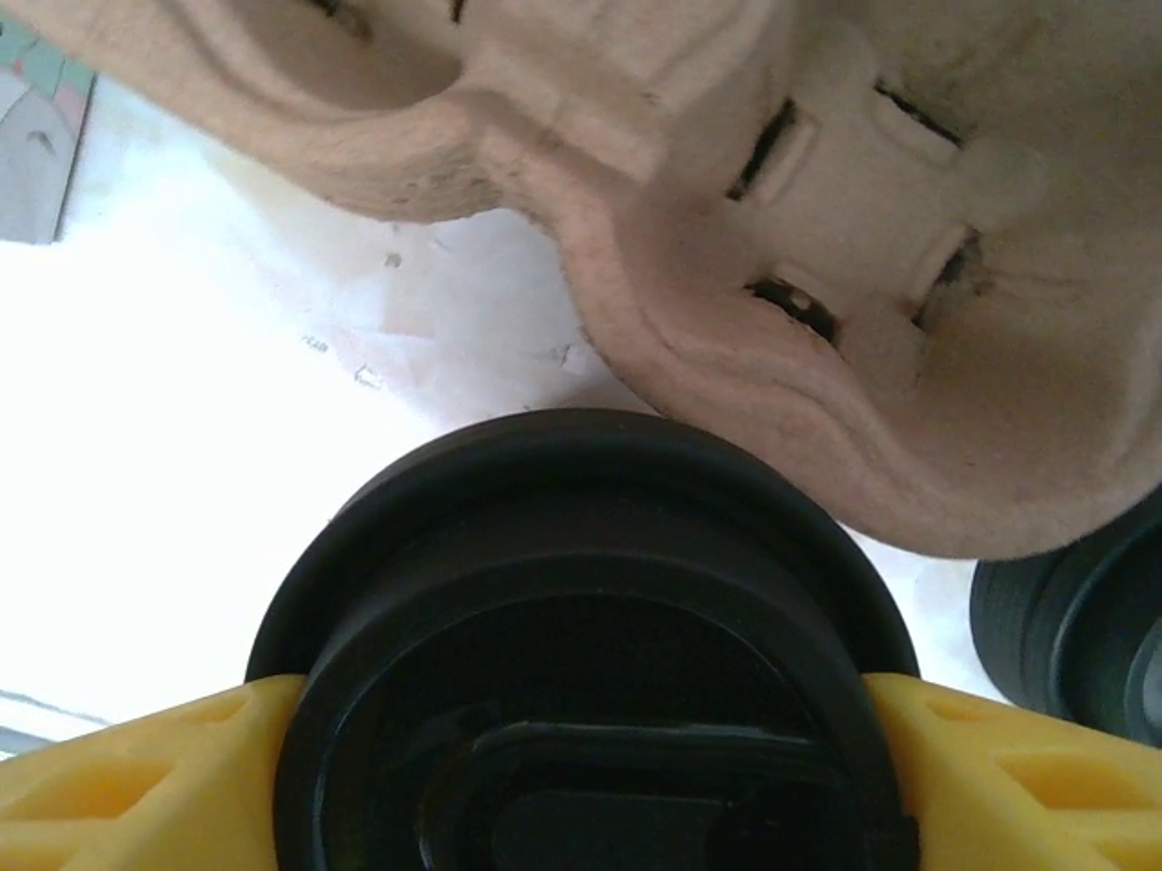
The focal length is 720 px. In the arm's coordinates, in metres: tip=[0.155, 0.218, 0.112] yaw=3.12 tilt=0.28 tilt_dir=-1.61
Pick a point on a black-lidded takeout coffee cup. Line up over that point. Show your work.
Black-lidded takeout coffee cup: at (581, 597)
Spot straight below the gripper: (586, 712)
Offset right in the picture ≈ 0.000 m
Offset up in the picture ≈ 0.021 m
Picture right, in the arm's axes = (cos(yaw), sin(yaw)) = (cos(3.12), sin(3.12)) = (-1.000, 0.022)
Picture up, in the arm's axes = (-sin(yaw), cos(yaw)) = (-0.022, -1.000)
Move = offset right × picture right + offset up × picture up = 0.000 × (-1.000, 0.022) + 0.021 × (-0.022, -1.000) = (0.000, -0.021) m
Target = tip + move = (0.155, 0.218) + (0.000, -0.021) = (0.155, 0.197) m
Length of the move = √(0.000² + (-0.021)²) = 0.021 m
Lined up to begin with (within 0.02 m)? 0.021 ≥ 0.02, so no
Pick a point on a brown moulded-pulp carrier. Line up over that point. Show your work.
Brown moulded-pulp carrier: at (872, 311)
Spot straight below the gripper: (586, 712)
Offset right in the picture ≈ 0.059 m
Offset up in the picture ≈ 0.053 m
Picture right, in the arm's axes = (cos(yaw), sin(yaw)) = (cos(3.12), sin(3.12)) = (-1.000, 0.022)
Picture up, in the arm's axes = (-sin(yaw), cos(yaw)) = (-0.022, -1.000)
Move = offset right × picture right + offset up × picture up = 0.059 × (-1.000, 0.022) + 0.053 × (-0.022, -1.000) = (-0.060, -0.052) m
Target = tip + move = (0.155, 0.218) + (-0.060, -0.052) = (0.095, 0.166) m
Length of the move = √((-0.060)² + (-0.052)²) = 0.079 m
Lined up to begin with (within 0.02 m)? 0.079 ≥ 0.02, so no
